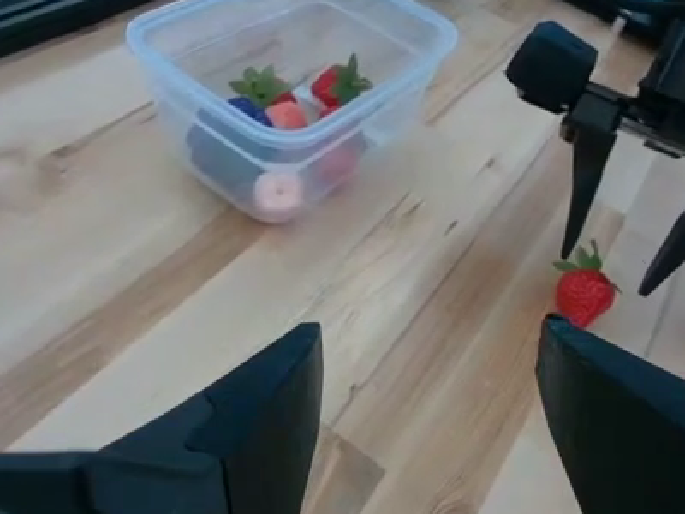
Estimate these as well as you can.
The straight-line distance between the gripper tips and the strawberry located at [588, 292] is 23.2 cm.
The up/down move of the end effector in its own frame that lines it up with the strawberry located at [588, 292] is 7.5 cm down.
